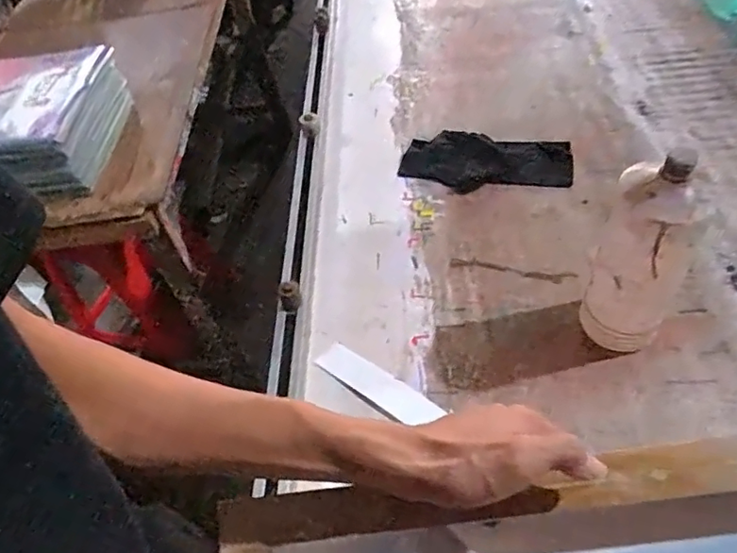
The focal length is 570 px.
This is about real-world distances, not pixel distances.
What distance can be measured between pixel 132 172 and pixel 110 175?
0.153 ft

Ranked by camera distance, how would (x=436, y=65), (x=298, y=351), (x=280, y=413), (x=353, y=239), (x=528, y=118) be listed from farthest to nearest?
(x=436, y=65) > (x=528, y=118) > (x=353, y=239) > (x=298, y=351) > (x=280, y=413)

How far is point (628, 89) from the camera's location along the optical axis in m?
1.002

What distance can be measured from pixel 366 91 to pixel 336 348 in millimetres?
575

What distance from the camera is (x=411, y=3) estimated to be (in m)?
1.269

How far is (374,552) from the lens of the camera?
1.277 feet

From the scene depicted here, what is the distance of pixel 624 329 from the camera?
59.1cm

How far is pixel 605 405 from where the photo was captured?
0.599 m

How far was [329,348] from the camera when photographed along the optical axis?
68.2 cm

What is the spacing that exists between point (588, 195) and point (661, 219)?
33.3 cm

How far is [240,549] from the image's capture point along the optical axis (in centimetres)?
37.2

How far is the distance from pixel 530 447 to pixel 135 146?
38.98 inches

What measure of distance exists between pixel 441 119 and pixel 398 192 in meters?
0.215

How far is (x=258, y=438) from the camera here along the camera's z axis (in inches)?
12.80

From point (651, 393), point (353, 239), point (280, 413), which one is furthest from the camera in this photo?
point (353, 239)

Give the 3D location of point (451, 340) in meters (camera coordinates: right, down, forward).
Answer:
(0.098, 0.075, 0.668)

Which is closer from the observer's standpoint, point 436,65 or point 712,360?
point 712,360

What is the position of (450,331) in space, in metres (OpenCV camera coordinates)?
(0.098, 0.066, 0.675)

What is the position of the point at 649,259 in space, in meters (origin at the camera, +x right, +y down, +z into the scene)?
(0.257, -0.015, 0.517)

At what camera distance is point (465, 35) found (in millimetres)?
1159

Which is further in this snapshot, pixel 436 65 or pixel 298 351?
pixel 436 65

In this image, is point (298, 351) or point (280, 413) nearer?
point (280, 413)

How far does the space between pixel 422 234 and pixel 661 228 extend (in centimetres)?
34.8
